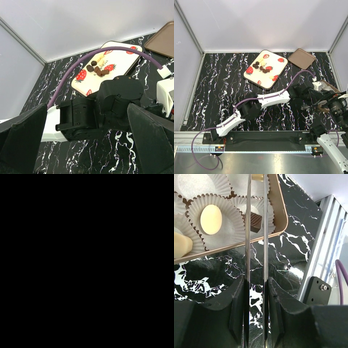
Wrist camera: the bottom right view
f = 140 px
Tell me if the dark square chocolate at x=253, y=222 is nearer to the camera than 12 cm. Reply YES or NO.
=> NO
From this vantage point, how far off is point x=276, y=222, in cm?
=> About 21.7 cm
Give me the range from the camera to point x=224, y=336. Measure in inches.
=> About 2.5 in
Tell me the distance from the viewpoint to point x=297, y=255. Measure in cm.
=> About 29.3 cm
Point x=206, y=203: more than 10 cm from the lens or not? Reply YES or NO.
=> YES
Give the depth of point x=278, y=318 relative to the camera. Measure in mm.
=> About 80 mm
